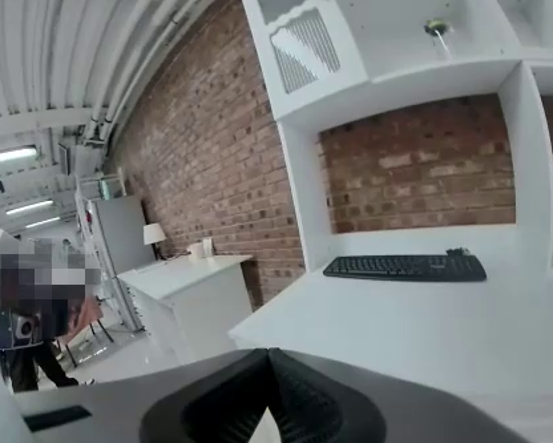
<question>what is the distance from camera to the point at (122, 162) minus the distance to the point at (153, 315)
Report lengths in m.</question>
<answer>roughly 1.18 m</answer>
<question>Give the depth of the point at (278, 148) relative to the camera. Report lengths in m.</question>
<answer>roughly 1.01 m</answer>
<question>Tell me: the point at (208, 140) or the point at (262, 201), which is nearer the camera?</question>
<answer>the point at (262, 201)</answer>
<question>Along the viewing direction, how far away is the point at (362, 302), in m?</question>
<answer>roughly 0.41 m</answer>
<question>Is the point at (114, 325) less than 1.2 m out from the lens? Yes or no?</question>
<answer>no</answer>
